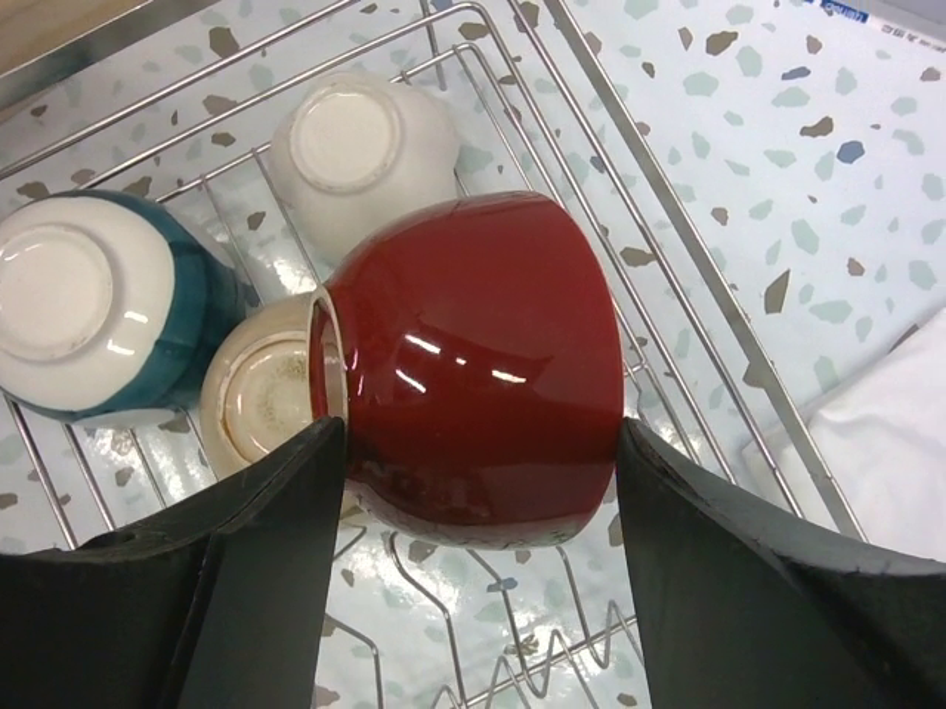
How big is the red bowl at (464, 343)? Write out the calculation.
Physical size ≈ 9.3 cm
Edges: (453, 203), (478, 546)
Apparent size = √((478 - 453)² + (546 - 203)²) = 344 px
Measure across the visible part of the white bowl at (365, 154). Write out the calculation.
Physical size ≈ 9.2 cm
Edges: (279, 197), (445, 106)
Apparent size = √((445 - 279)² + (197 - 106)²) = 189 px
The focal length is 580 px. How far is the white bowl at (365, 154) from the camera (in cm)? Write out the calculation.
Distance from the camera = focal length · physical size / apparent size = 580 · 9.2 / 189 = 28.2 cm
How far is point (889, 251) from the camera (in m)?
0.316
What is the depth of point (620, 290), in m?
0.320
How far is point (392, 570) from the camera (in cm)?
31.1
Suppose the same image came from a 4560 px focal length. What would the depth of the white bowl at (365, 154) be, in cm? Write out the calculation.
Distance from the camera = focal length · physical size / apparent size = 4560 · 9.2 / 189 = 222.0 cm
